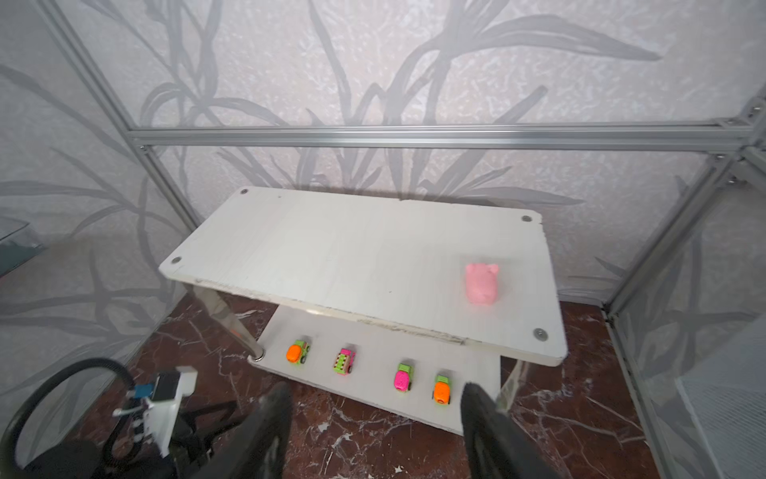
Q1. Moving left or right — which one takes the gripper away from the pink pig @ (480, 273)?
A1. left

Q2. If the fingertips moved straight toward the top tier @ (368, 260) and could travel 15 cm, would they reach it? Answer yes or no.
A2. No.

